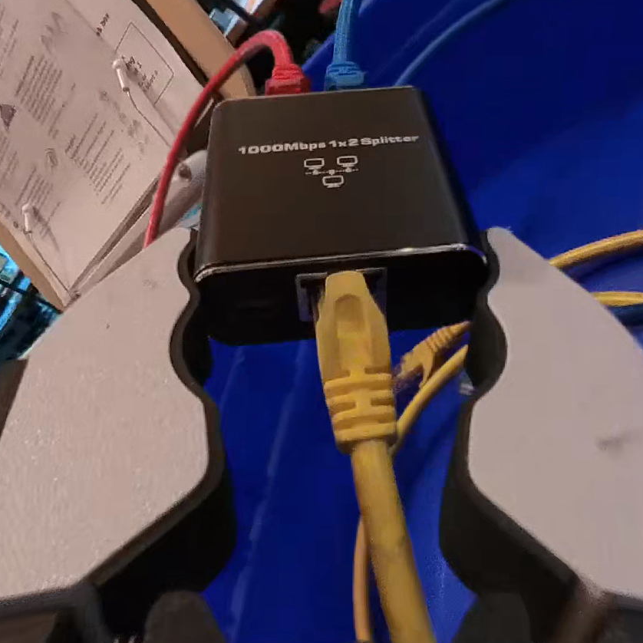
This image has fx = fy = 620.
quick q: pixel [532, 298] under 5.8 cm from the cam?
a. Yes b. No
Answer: b. No
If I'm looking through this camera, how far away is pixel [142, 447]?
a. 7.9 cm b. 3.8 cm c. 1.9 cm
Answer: a. 7.9 cm
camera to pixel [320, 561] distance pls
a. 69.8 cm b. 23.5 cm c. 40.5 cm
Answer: b. 23.5 cm
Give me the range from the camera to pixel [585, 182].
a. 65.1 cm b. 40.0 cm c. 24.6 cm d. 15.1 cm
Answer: c. 24.6 cm
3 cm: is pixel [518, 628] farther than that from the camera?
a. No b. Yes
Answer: b. Yes
